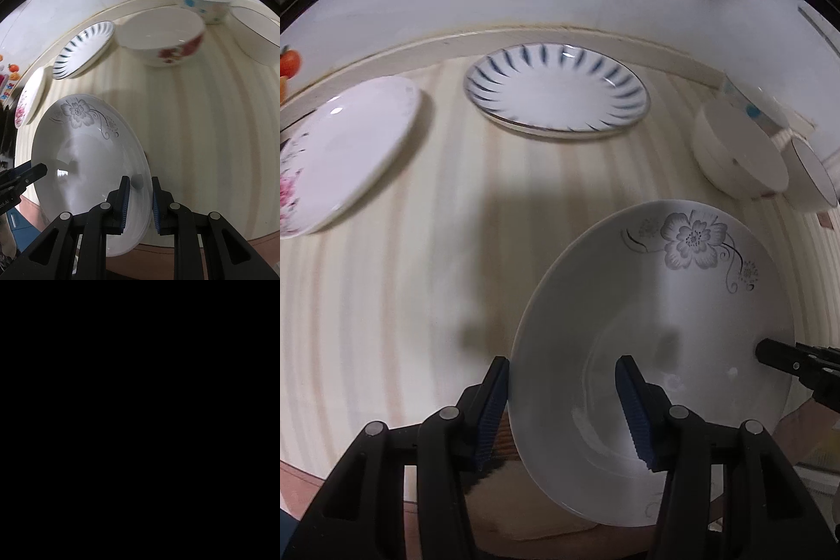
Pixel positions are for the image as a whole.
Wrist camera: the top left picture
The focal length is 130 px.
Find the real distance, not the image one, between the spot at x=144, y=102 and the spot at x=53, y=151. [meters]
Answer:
0.151 m.
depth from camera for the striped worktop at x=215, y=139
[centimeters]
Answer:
13.0 cm.
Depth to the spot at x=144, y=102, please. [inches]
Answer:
6.6 in.
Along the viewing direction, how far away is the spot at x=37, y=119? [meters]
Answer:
0.275 m.
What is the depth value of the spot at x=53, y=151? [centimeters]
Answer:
16.9 cm.
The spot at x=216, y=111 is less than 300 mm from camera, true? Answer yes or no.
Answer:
Yes.
